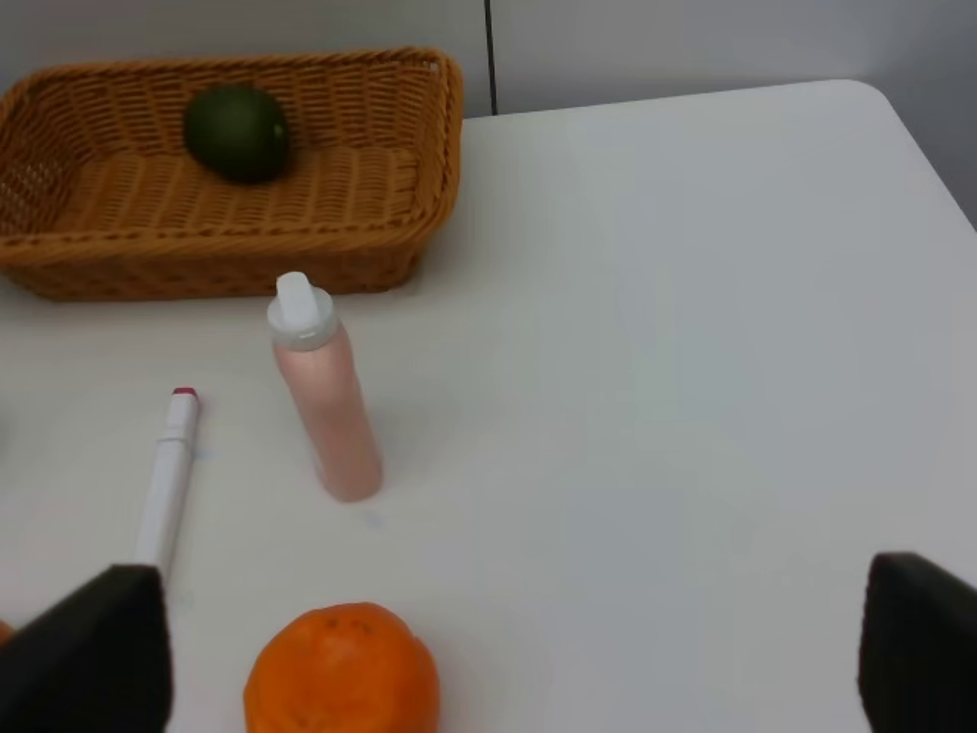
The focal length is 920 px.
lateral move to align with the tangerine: left 0.06 m
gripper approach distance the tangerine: 0.17 m
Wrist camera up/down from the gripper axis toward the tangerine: down
